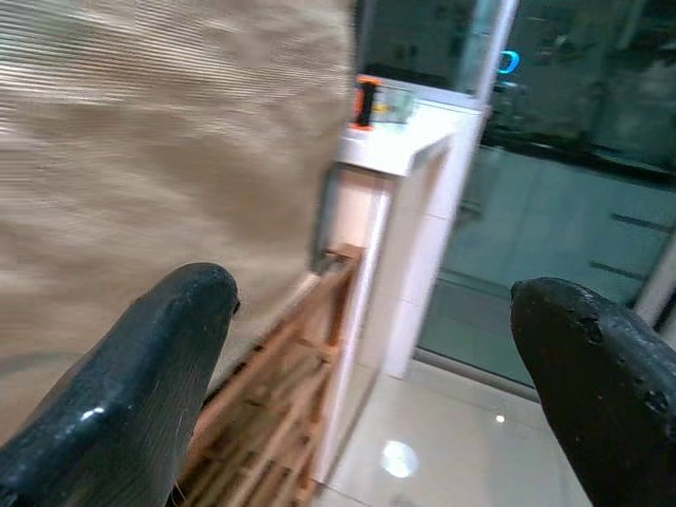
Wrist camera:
The z-distance from the camera to pixel (236,110) is 0.25 m.
Seen from the camera, pixel (237,250) lies further off than pixel (170,416) by about 0.23 m.
Relative to the camera, pixel (294,228) sits at a depth of 0.41 m.
Between pixel (468,145) and pixel (330,180), the one more in the foreground is pixel (330,180).
